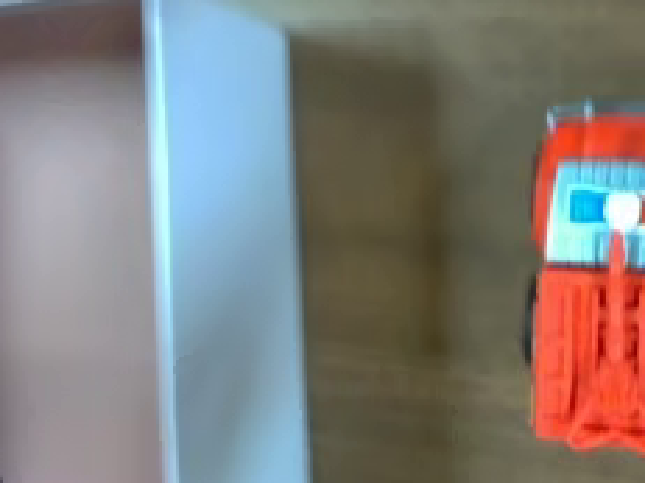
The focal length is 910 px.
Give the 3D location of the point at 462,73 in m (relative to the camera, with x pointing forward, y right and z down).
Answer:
(0.314, 0.050, -0.059)

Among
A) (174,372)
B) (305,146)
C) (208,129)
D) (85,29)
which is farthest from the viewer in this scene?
(305,146)

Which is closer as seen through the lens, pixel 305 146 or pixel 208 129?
pixel 208 129

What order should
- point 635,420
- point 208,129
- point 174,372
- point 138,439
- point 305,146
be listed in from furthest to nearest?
point 138,439, point 305,146, point 208,129, point 174,372, point 635,420

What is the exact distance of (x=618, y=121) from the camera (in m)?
0.255

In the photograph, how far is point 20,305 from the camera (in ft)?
1.253

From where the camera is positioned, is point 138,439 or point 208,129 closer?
point 208,129

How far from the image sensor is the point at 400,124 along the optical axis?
323mm

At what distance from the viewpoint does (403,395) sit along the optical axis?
0.327 m

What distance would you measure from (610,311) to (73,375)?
0.223 metres

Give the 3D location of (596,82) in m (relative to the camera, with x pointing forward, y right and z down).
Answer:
(0.297, 0.094, -0.054)

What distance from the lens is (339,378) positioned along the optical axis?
1.100 feet

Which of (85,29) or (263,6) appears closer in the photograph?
(85,29)

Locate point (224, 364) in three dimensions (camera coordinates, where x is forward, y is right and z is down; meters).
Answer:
(0.283, -0.028, 0.036)

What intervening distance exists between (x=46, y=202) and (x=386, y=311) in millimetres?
145

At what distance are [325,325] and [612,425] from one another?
126mm

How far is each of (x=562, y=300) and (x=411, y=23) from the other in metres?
0.129

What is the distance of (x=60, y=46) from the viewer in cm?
35.1

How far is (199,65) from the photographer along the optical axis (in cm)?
27.2

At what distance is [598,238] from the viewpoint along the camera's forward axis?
233mm

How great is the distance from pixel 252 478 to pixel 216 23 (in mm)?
142

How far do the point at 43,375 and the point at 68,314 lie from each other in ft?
0.087

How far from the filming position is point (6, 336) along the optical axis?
15.13 inches
